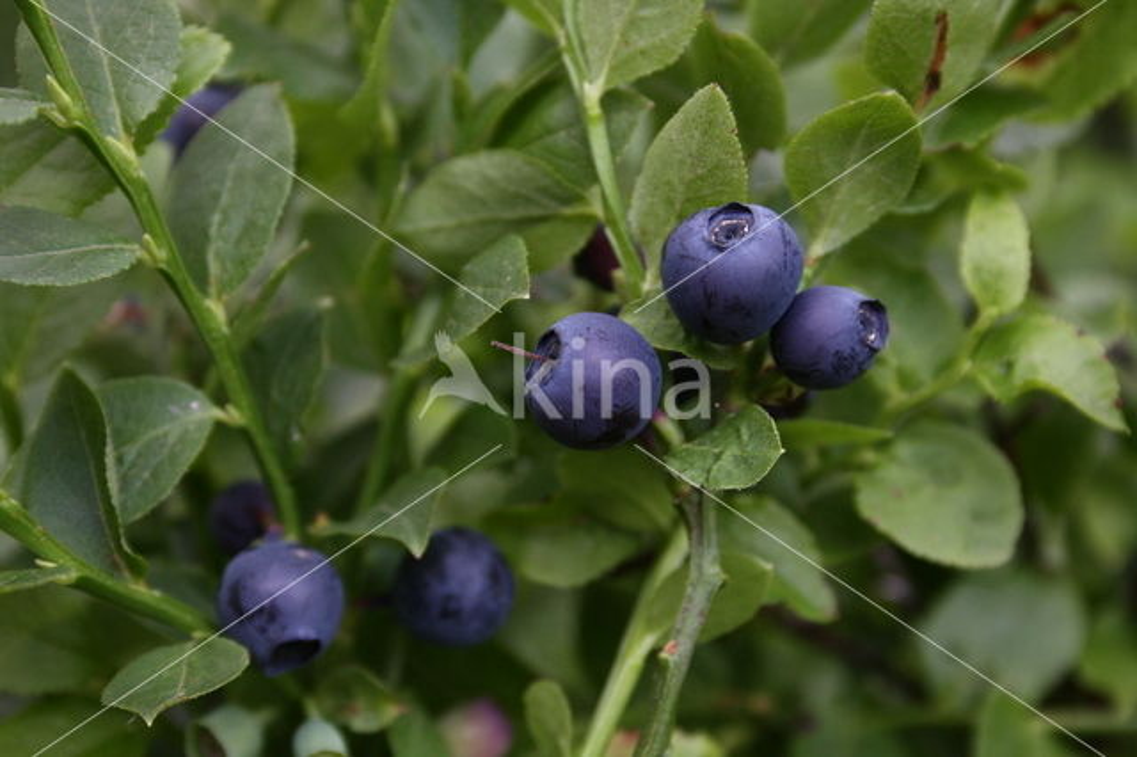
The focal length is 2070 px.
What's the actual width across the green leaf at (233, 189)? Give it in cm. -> Maybe 0.7 cm.
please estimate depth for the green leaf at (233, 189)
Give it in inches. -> Estimated at 5.1 in.
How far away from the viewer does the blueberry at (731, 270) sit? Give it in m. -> I'd estimate 0.113 m.
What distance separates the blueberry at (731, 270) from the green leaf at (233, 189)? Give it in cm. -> It's about 3.5 cm.
